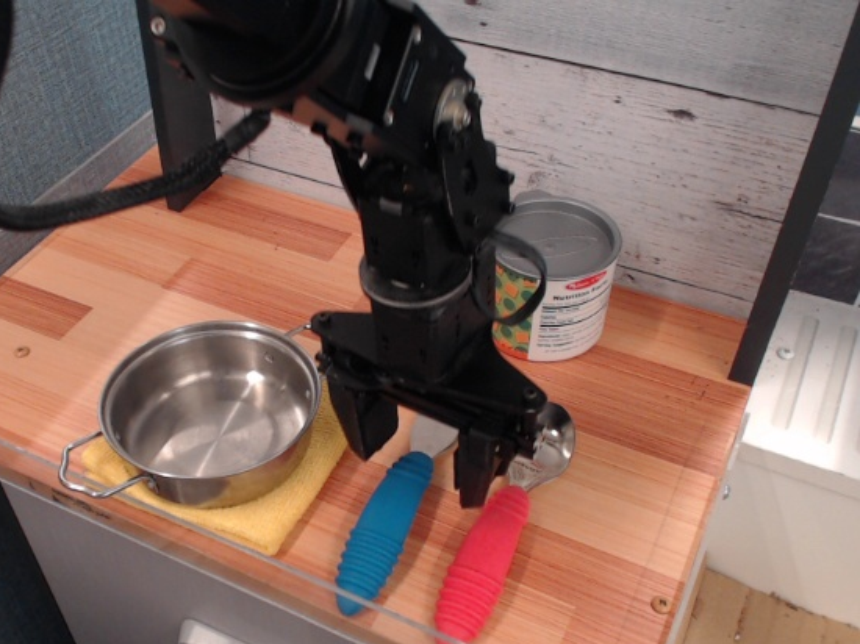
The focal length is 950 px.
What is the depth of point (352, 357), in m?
0.39
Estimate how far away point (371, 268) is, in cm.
33.5
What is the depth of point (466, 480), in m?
0.38
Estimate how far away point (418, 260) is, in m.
0.32
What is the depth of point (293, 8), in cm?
20.7
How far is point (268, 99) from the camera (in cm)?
22.1
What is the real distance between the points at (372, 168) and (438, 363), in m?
0.07
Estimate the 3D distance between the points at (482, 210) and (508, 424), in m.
0.09
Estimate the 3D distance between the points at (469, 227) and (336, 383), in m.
0.10
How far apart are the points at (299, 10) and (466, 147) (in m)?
0.10
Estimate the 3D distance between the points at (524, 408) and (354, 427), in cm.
8.6
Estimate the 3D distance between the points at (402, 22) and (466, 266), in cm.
10.0
